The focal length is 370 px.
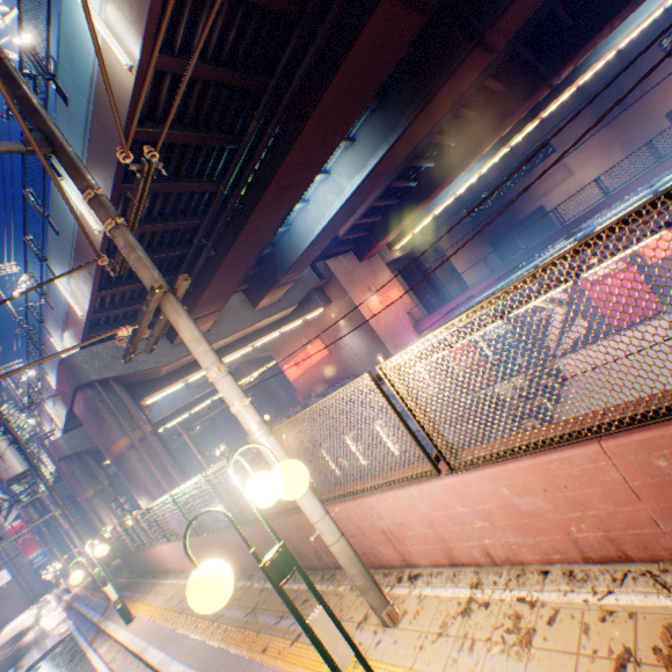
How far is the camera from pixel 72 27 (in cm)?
801

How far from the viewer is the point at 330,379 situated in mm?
32517

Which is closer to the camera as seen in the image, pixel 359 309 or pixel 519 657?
pixel 519 657

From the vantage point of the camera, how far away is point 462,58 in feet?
37.8

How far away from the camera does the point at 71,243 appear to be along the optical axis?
12.5 metres

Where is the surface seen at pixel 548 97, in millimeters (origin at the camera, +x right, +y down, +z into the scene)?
(13565, -15161, 23373)

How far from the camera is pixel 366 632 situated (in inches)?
153

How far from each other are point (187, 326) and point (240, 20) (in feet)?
24.9

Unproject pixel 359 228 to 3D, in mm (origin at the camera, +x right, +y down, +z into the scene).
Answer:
(1813, -8009, 27778)

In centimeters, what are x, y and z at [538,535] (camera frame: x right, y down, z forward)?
(171, 169, 306)

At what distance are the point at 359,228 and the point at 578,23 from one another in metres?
15.8

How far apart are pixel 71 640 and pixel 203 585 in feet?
57.8

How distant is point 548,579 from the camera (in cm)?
300

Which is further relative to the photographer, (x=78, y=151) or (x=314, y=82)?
(x=78, y=151)

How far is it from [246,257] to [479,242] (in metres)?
37.5

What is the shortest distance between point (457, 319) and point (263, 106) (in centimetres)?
944

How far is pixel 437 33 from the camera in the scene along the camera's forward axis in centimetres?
1166

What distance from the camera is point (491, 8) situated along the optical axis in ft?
34.9

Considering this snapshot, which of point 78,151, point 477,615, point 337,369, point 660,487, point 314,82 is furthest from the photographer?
point 337,369

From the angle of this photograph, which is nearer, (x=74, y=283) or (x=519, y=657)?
(x=519, y=657)

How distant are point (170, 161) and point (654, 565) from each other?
12.2 metres

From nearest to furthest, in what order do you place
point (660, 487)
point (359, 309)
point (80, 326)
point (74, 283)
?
1. point (660, 487)
2. point (74, 283)
3. point (80, 326)
4. point (359, 309)

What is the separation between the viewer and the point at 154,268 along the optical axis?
13.2 ft
